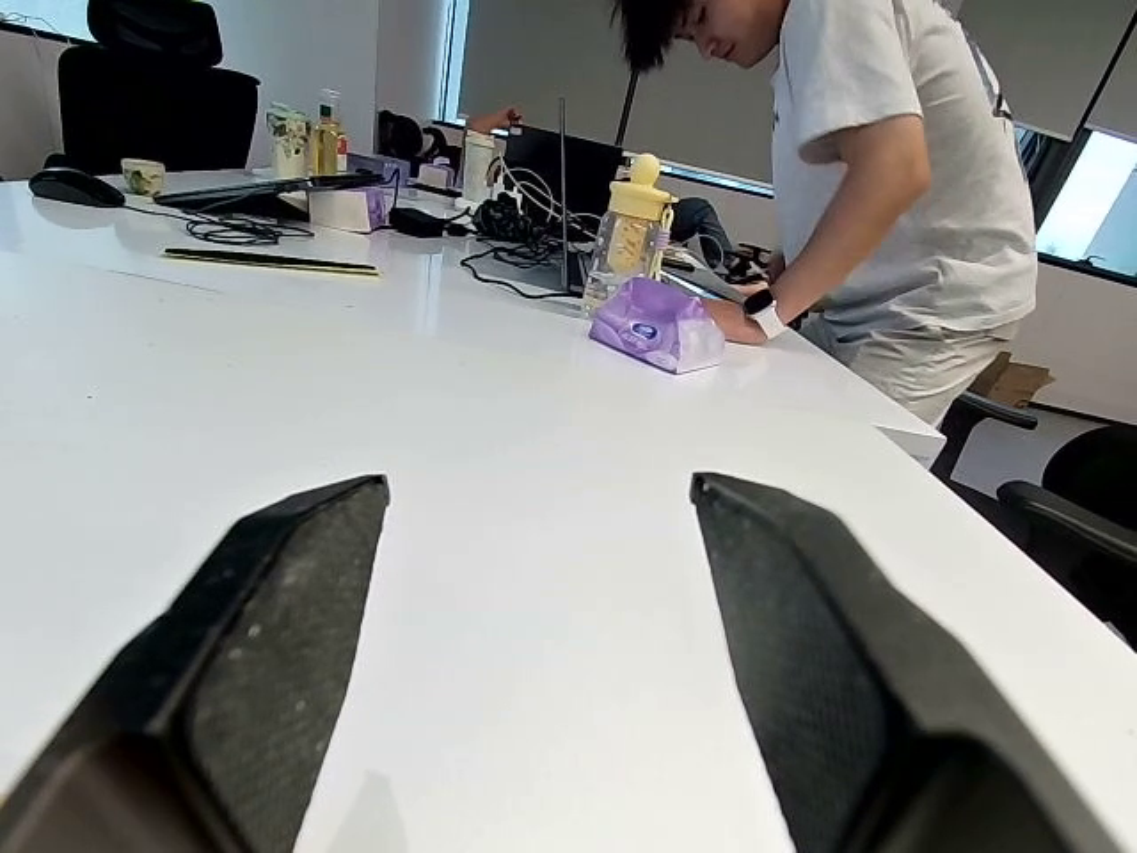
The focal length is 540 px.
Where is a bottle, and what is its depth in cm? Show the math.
Position in the image: (633, 235)
Endpoints: (599, 229), (664, 245)
Size in pixels = √((664 − 599)² + (245 − 229)²) = 67 px
Actual size ≈ 7.9 cm
Distance from the camera = focal length × actual size / size in pixels = 540 × 7.9 / 67 = 63.7 cm
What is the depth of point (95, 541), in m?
0.192
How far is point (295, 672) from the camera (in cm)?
6.8
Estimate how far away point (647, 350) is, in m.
0.514
